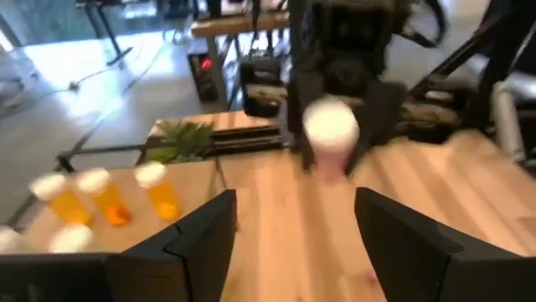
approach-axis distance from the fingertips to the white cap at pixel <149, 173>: 13 centimeters
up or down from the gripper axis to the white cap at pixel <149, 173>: down
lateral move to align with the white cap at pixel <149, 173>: left 12 centimeters
